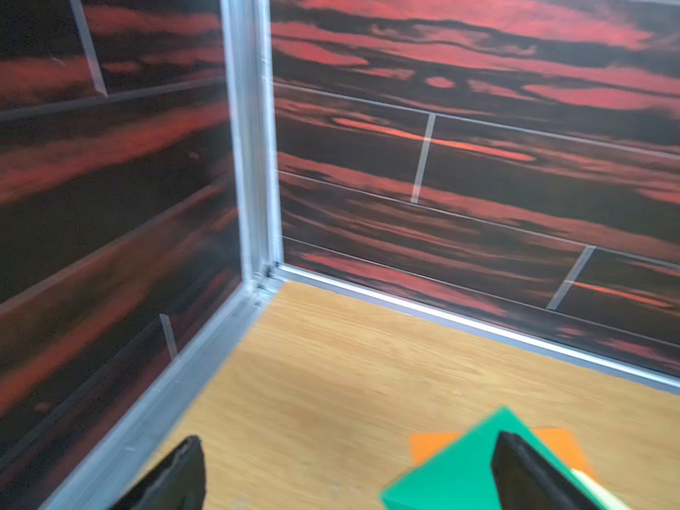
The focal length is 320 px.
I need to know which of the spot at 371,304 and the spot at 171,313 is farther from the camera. the spot at 371,304
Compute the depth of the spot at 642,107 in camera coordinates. 30.5 centimetres
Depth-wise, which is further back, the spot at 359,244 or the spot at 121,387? the spot at 359,244
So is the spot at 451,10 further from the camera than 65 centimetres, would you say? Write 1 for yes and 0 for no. 0
